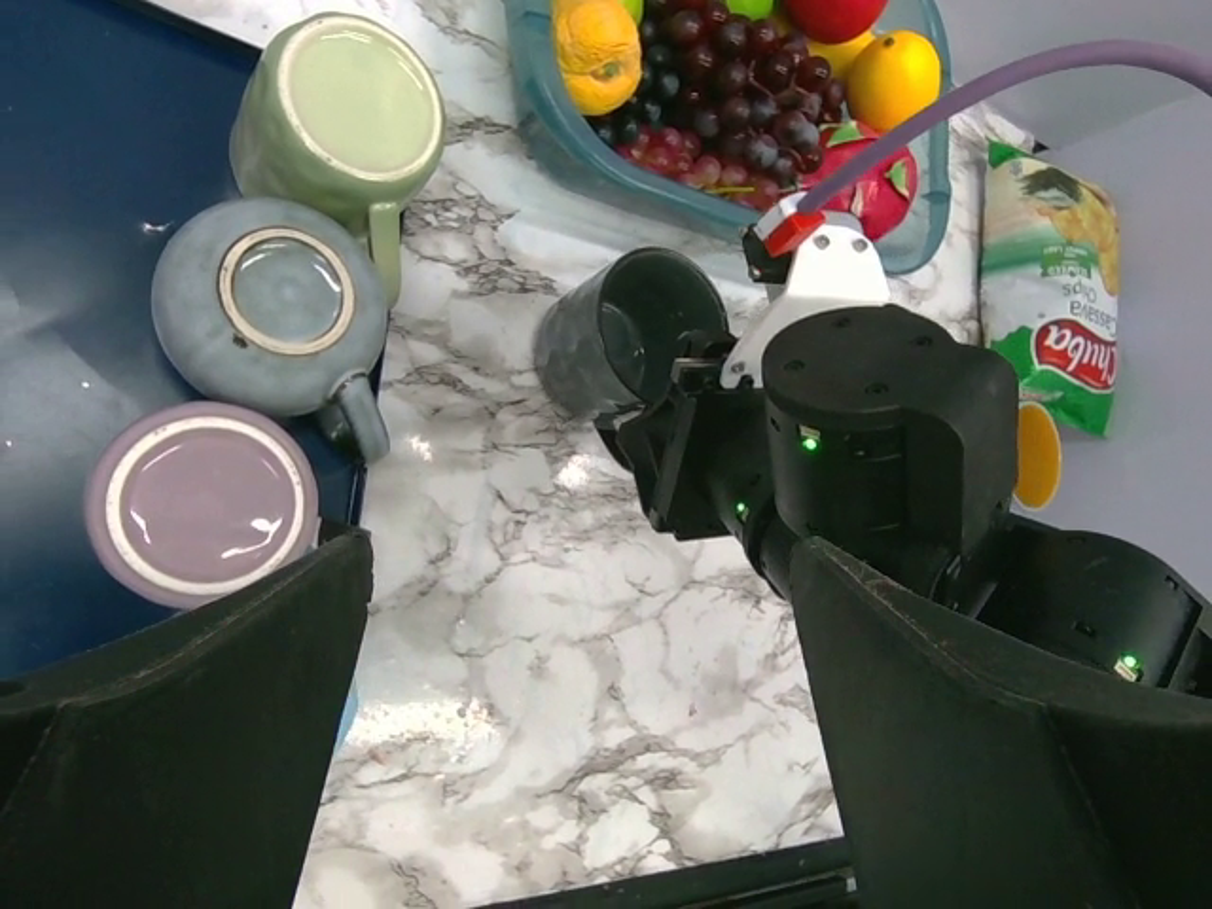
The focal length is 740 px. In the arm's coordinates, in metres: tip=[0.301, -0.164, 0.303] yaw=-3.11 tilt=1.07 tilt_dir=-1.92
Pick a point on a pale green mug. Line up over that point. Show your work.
Pale green mug: pixel (341, 114)
Where the gripper would land: (298, 537)
Offset right in the image ~ -0.005 m (measured in the arm's xy plane; from this camera angle, the point appears right of the landing spot)
Offset up in the image ~ 0.184 m
Image right, in the arm's axes = (cos(yaw), sin(yaw)) = (cos(-3.11), sin(-3.11)) = (-1.000, -0.032)
Image up, in the arm's axes = (-sin(yaw), cos(yaw)) = (0.032, -1.000)
Move = offset right * image right + offset up * image up = -0.005 * (-1.000, -0.032) + 0.184 * (0.032, -1.000) = (0.011, -0.184) m
Goal = tip + move = (0.301, -0.164) + (0.011, -0.184) = (0.312, -0.348) m
Distance to move = sqrt(0.011**2 + (-0.184)**2) = 0.184 m
Lined up before moving (within 0.02 m)? 0.184 >= 0.02, so no
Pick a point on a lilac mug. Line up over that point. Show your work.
Lilac mug: pixel (199, 502)
Where the gripper would land: (298, 537)
Offset right in the image ~ -0.053 m
Offset up in the image ~ 0.016 m
Image right, in the arm's axes = (cos(yaw), sin(yaw)) = (cos(-3.11), sin(-3.11)) = (-1.000, -0.032)
Image up, in the arm's axes = (-sin(yaw), cos(yaw)) = (0.032, -1.000)
Move = offset right * image right + offset up * image up = -0.053 * (-1.000, -0.032) + 0.016 * (0.032, -1.000) = (0.054, -0.014) m
Goal = tip + move = (0.301, -0.164) + (0.054, -0.014) = (0.355, -0.178) m
Distance to move = sqrt(0.054**2 + (-0.014)**2) = 0.056 m
Lined up before moving (within 0.02 m)? 0.056 >= 0.02, so no
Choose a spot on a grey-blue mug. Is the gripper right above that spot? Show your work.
Grey-blue mug: pixel (275, 303)
Where the gripper would land: (298, 537)
Offset right in the image ~ -0.028 m
Offset up in the image ~ 0.098 m
Image right, in the arm's axes = (cos(yaw), sin(yaw)) = (cos(-3.11), sin(-3.11)) = (-1.000, -0.032)
Image up, in the arm's axes = (-sin(yaw), cos(yaw)) = (0.032, -1.000)
Move = offset right * image right + offset up * image up = -0.028 * (-1.000, -0.032) + 0.098 * (0.032, -1.000) = (0.031, -0.097) m
Goal = tip + move = (0.301, -0.164) + (0.031, -0.097) = (0.332, -0.261) m
Distance to move = sqrt(0.031**2 + (-0.097)**2) = 0.102 m
Lined up (within 0.02 m)? 0.102 >= 0.02, so no
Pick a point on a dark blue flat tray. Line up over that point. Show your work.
Dark blue flat tray: pixel (76, 190)
Where the gripper would land: (298, 537)
Offset right in the image ~ -0.102 m
Offset up in the image ~ 0.162 m
Image right, in the arm's axes = (cos(yaw), sin(yaw)) = (cos(-3.11), sin(-3.11)) = (-1.000, -0.032)
Image up, in the arm's axes = (-sin(yaw), cos(yaw)) = (0.032, -1.000)
Move = offset right * image right + offset up * image up = -0.102 * (-1.000, -0.032) + 0.162 * (0.032, -1.000) = (0.107, -0.159) m
Goal = tip + move = (0.301, -0.164) + (0.107, -0.159) = (0.408, -0.323) m
Distance to move = sqrt(0.107**2 + (-0.159)**2) = 0.192 m
Lined up before moving (within 0.02 m)? 0.192 >= 0.02, so no
